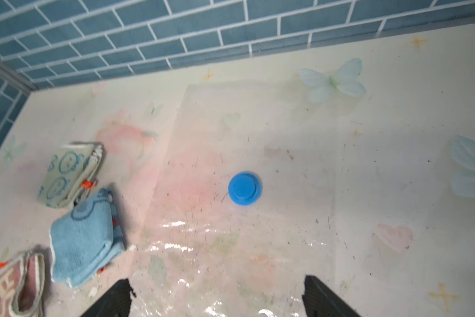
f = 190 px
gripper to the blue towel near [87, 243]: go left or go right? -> left
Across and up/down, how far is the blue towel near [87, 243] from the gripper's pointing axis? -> 0.227 m left, 0.165 m down
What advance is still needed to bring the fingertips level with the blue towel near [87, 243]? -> about 0.193 m
